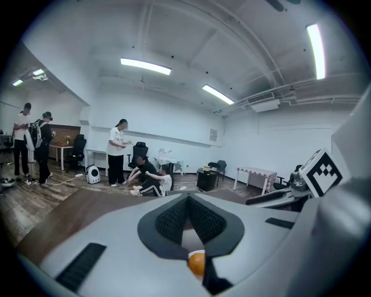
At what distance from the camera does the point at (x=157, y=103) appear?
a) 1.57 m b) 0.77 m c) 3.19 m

c

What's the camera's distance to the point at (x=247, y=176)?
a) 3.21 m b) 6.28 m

a

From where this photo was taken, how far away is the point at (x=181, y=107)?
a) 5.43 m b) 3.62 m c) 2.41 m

b

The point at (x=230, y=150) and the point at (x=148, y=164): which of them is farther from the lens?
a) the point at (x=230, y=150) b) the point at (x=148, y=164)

a

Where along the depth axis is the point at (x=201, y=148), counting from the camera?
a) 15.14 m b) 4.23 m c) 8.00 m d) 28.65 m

b

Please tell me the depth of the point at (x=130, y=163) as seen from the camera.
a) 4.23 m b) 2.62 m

b

